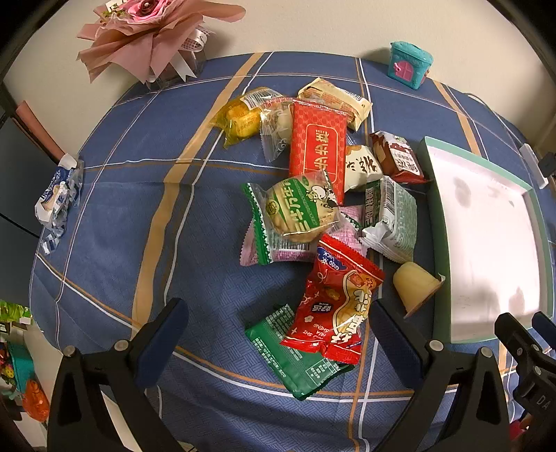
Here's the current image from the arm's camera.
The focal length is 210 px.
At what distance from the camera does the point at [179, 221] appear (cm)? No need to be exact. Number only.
24

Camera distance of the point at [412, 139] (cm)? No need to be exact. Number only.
26

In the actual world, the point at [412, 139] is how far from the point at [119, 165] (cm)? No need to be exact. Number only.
51

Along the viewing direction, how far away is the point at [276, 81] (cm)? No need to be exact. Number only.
33

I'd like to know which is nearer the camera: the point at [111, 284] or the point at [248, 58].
point at [111, 284]

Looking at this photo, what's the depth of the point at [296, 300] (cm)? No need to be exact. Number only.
20

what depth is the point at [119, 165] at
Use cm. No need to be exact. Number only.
30

